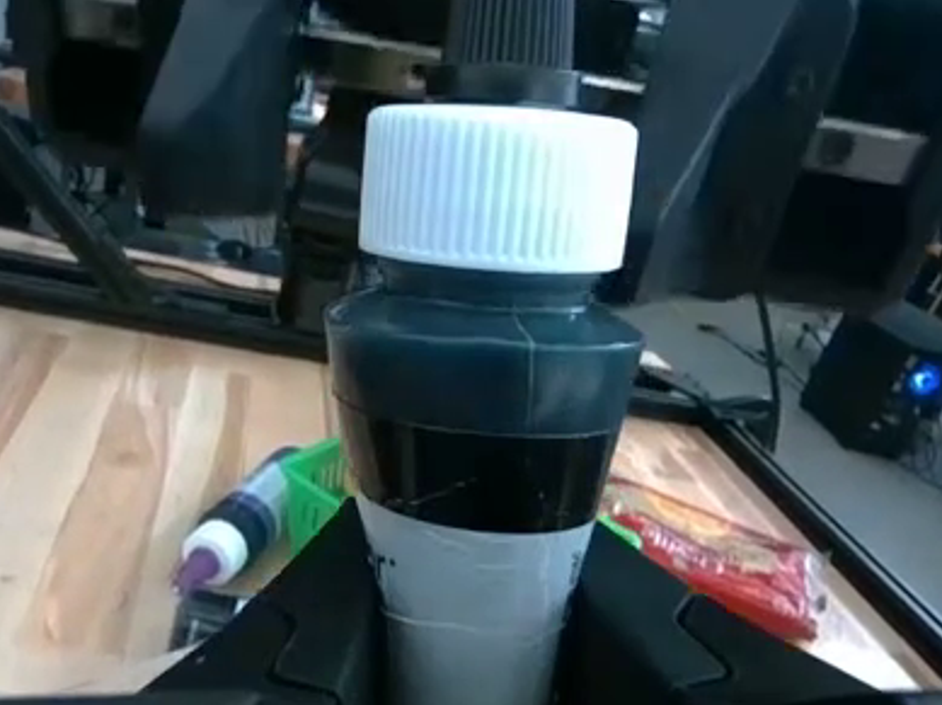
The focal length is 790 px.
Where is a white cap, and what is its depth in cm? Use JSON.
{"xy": [497, 190], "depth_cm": 7.3}
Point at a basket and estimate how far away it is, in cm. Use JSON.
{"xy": [313, 468], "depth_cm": 39.8}
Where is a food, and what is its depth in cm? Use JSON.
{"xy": [744, 568], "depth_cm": 47.3}
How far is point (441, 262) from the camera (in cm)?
7.6
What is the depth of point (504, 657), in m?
0.082
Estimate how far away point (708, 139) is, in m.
0.115
